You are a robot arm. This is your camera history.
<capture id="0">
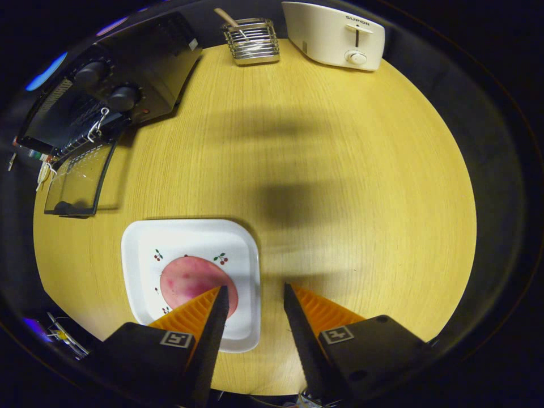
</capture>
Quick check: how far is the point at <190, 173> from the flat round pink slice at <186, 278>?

5 inches

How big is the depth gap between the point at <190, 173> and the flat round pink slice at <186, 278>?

1 inch

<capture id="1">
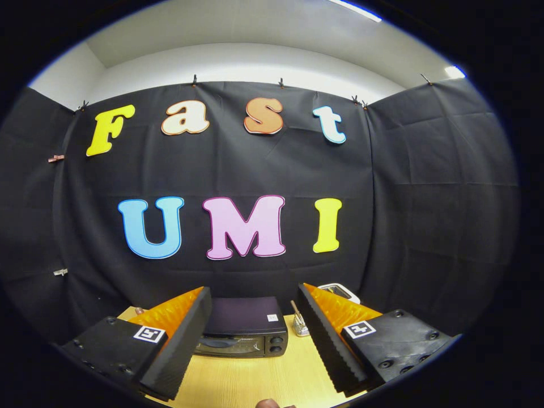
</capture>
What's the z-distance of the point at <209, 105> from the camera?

31 inches

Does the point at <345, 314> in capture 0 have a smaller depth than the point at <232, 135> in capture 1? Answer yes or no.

yes

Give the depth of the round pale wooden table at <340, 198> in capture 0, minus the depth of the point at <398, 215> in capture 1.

-26 inches

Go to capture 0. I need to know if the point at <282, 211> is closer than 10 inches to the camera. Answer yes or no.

yes

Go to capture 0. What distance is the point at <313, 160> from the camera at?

7 inches

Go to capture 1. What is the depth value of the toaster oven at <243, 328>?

16 inches

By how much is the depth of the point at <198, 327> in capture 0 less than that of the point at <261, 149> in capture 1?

30 inches

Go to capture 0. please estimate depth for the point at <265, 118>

7 inches

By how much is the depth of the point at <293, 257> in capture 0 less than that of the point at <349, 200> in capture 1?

31 inches

